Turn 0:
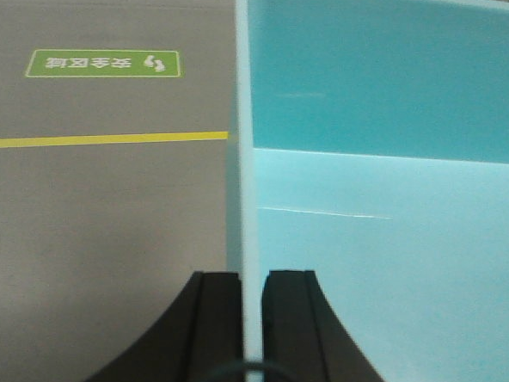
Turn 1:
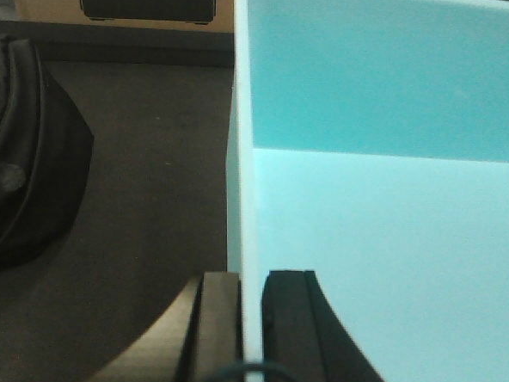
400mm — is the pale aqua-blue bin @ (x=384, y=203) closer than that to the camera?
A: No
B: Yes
B

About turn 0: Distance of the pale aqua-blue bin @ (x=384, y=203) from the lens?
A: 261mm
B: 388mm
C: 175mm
A

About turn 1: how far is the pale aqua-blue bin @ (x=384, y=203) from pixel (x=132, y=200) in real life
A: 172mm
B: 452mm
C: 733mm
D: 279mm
B

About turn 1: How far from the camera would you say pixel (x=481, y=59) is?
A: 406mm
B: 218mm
B

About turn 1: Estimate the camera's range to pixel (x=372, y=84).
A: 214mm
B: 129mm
A

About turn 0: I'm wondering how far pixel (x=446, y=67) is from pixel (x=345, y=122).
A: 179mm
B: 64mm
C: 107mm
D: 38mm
B

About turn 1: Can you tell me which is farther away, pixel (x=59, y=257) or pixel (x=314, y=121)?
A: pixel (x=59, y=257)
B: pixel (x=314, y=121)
A

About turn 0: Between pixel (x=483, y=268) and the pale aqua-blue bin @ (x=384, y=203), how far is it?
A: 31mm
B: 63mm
B

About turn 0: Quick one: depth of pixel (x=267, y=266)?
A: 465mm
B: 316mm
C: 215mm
C

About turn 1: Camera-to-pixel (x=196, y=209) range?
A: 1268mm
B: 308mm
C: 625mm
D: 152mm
C

